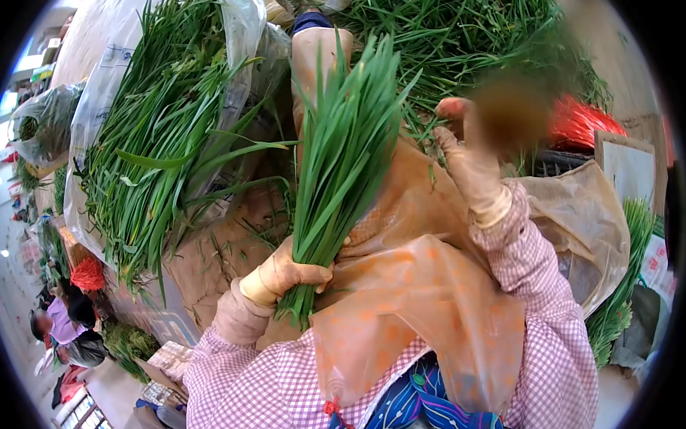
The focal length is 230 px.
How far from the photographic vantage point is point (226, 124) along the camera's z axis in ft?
0.896

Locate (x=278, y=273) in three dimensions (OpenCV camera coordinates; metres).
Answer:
(-0.080, 0.073, 0.271)

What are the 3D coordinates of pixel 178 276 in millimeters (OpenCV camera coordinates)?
(-719, 271, 792)

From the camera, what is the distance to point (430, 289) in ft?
0.753

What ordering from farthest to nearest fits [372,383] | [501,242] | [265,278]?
[265,278] → [501,242] → [372,383]

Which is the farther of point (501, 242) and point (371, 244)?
point (371, 244)

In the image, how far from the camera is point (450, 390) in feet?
0.395

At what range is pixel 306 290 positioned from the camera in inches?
11.74

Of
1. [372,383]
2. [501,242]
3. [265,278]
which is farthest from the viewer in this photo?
[265,278]

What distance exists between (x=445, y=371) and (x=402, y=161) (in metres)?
0.280

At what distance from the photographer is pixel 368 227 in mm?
314

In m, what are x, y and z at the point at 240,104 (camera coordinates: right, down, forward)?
(-0.138, -0.152, 0.266)

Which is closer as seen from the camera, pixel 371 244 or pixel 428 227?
pixel 371 244

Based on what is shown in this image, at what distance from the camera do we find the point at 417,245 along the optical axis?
0.261m

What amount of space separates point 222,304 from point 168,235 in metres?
0.136

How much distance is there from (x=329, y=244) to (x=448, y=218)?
0.683 feet

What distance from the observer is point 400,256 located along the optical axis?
26.6cm

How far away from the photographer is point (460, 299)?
18.1 centimetres

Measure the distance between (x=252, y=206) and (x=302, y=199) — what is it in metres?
0.453

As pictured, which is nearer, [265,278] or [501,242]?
[501,242]

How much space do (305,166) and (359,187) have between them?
0.072 meters

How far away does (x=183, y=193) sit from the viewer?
0.259 m

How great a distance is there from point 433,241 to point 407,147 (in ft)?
0.502
